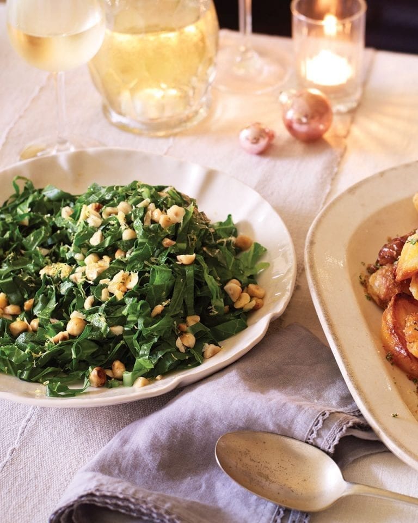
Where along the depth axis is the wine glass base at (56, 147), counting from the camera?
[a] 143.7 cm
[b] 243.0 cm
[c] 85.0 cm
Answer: c
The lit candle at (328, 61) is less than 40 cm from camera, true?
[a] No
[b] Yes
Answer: a
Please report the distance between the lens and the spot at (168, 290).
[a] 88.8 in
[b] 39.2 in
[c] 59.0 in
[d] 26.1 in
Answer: d
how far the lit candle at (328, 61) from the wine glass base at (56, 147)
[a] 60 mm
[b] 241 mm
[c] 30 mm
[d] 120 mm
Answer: b
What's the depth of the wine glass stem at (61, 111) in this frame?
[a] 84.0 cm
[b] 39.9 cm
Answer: a
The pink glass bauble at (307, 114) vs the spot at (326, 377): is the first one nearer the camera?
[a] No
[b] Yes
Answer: a
